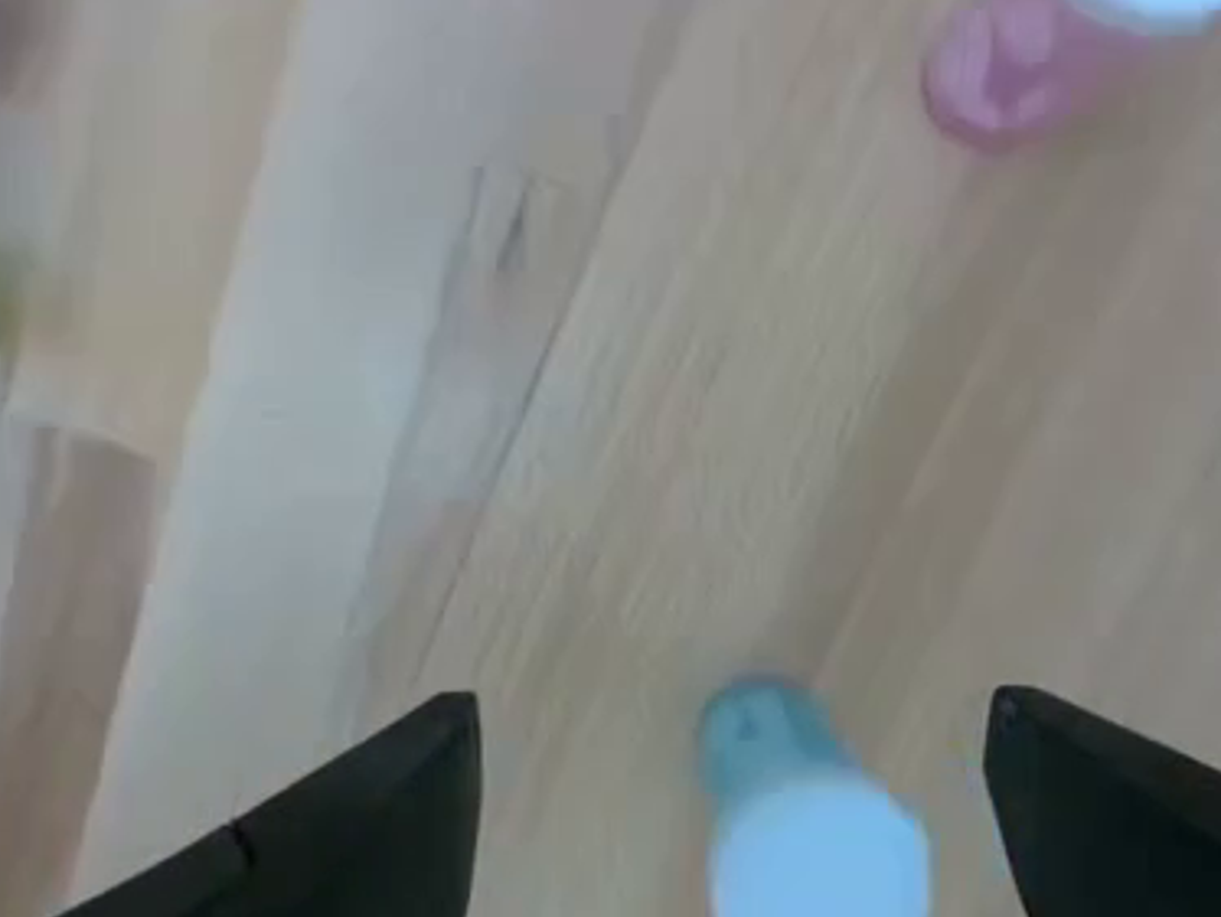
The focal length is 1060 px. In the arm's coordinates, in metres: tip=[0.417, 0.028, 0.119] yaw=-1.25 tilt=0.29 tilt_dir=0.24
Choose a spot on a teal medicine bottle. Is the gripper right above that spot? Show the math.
Teal medicine bottle: at (808, 866)
Going straight down, the gripper lands at: (686, 639)
Gap right in the image ≈ 0.011 m
Gap up in the image ≈ -0.018 m
Image right, in the arm's axes = (cos(yaw), sin(yaw)) = (cos(-1.25), sin(-1.25)) = (0.315, -0.949)
Image up, in the arm's axes = (-sin(yaw), cos(yaw)) = (0.949, 0.315)
Move = gap right × image right + gap up × image up = 0.011 × (0.315, -0.949) + (-0.018) × (0.949, 0.315) = (-0.014, -0.016) m
Goal = tip + move = (0.417, 0.028) + (-0.014, -0.016) = (0.403, 0.012) m
Length of the move = √((-0.014)² + (-0.016)²) = 0.021 m
Lined up (within 0.02 m)? 0.021 ≥ 0.02, so no
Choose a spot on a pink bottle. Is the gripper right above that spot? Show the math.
Pink bottle: at (1020, 53)
Going straight down, the gripper lands at: (686, 639)
Gap right in the image ≈ 0.053 m
Gap up in the image ≈ 0.095 m
Image right, in the arm's axes = (cos(yaw), sin(yaw)) = (cos(-1.25), sin(-1.25)) = (0.315, -0.949)
Image up, in the arm's axes = (-sin(yaw), cos(yaw)) = (0.949, 0.315)
Move = gap right × image right + gap up × image up = 0.053 × (0.315, -0.949) + 0.095 × (0.949, 0.315) = (0.107, -0.020) m
Goal = tip + move = (0.417, 0.028) + (0.107, -0.020) = (0.524, 0.008) m
Length of the move = √(0.107² + (-0.020)²) = 0.109 m
Lined up (within 0.02 m)? 0.109 ≥ 0.02, so no
